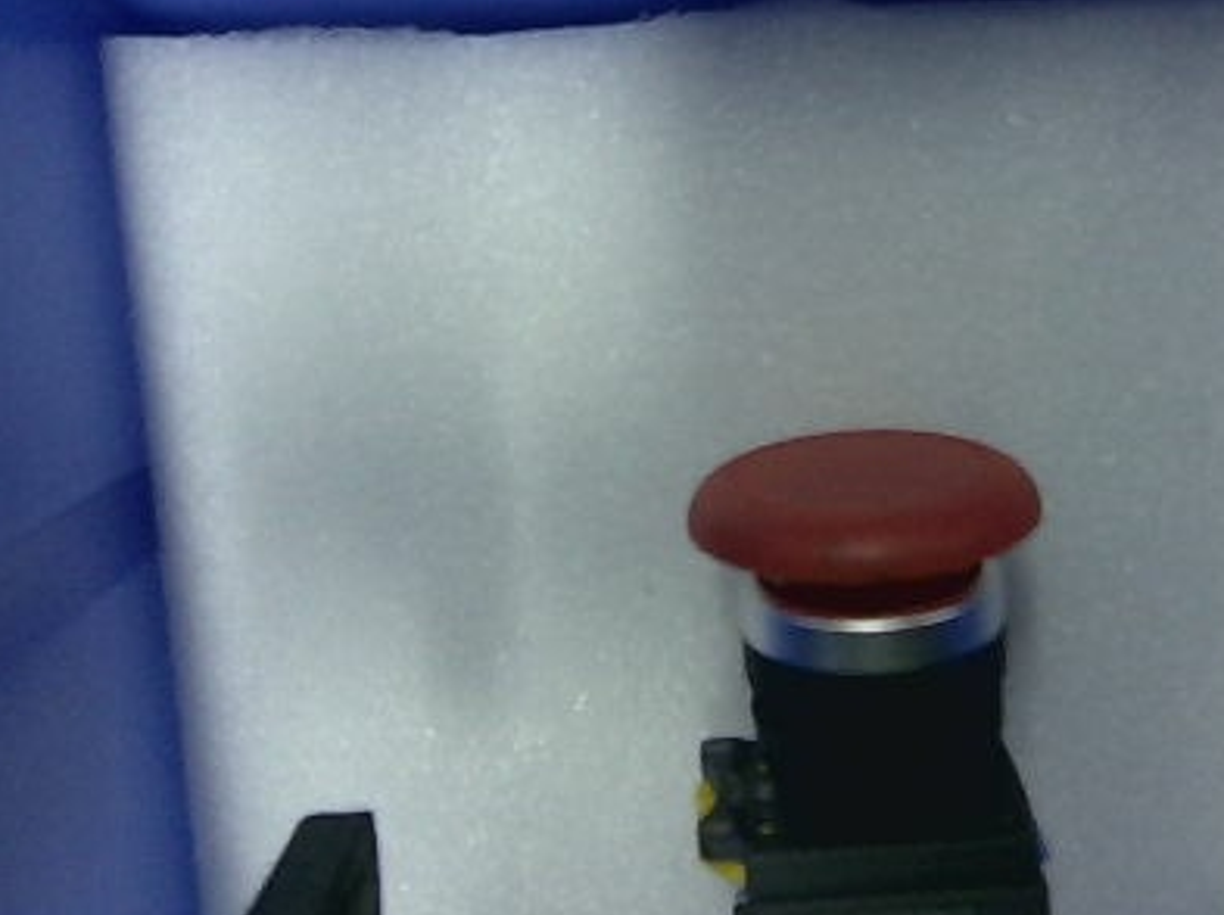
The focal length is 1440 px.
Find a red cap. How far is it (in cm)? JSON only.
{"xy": [854, 521], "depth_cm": 14.5}
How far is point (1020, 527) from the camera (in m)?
0.150
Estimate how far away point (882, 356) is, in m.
0.176
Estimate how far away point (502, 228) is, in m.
0.174
